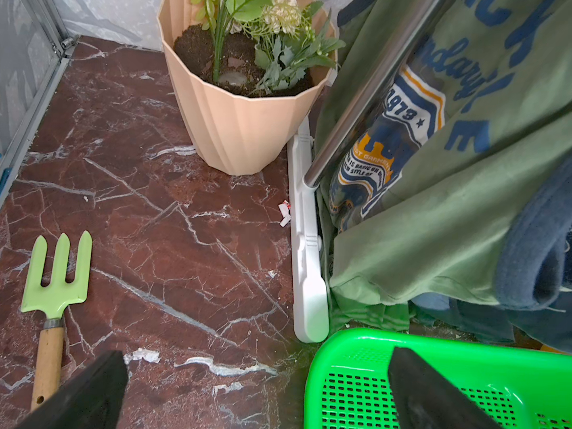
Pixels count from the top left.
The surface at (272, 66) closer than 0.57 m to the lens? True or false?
True.

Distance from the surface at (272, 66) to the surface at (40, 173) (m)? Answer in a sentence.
Between the surface at (40, 173) and the surface at (272, 66), the distance is 0.35 m.

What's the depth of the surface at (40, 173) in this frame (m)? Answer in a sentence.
The surface at (40, 173) appears at a camera distance of 0.35 m.

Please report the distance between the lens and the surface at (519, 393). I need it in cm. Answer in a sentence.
In camera coordinates, the surface at (519, 393) has a depth of 41 cm.

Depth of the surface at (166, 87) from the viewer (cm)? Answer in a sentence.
The estimated depth of the surface at (166, 87) from the camera is 45 cm.

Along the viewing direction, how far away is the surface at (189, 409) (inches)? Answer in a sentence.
From where the picture was taken, the surface at (189, 409) is about 12 in away.

